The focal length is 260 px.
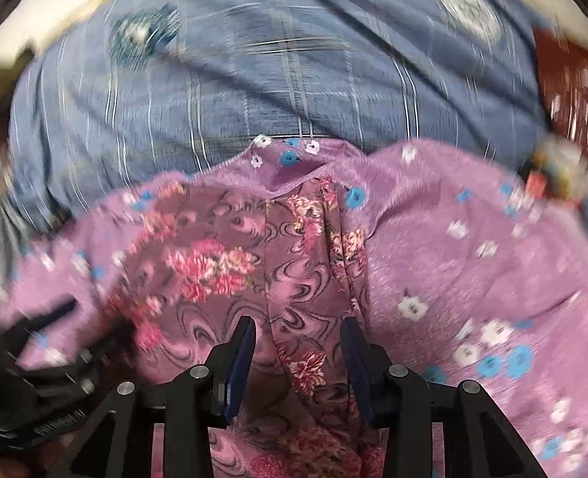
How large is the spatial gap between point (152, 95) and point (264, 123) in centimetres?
18.9

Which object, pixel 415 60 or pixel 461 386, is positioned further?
pixel 415 60

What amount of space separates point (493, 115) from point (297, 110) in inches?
12.56

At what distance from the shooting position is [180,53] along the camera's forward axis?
276 millimetres

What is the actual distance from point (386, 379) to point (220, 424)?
56 millimetres

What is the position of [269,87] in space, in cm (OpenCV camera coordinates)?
(-3.2, -20.3, 30.0)

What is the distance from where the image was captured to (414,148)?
27.1cm

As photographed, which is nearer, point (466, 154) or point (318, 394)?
point (318, 394)

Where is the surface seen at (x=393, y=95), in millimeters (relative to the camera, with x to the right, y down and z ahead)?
(135, -197, 291)

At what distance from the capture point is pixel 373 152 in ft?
1.062

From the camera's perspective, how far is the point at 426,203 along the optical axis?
0.788 feet

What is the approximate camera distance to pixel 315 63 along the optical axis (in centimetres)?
28.3

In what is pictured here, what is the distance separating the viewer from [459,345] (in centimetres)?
14.4

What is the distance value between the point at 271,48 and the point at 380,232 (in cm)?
27.9

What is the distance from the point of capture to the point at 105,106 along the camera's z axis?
0.987ft

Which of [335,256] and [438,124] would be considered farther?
[438,124]

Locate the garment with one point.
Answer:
[215, 263]

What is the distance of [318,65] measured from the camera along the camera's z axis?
11.17 inches
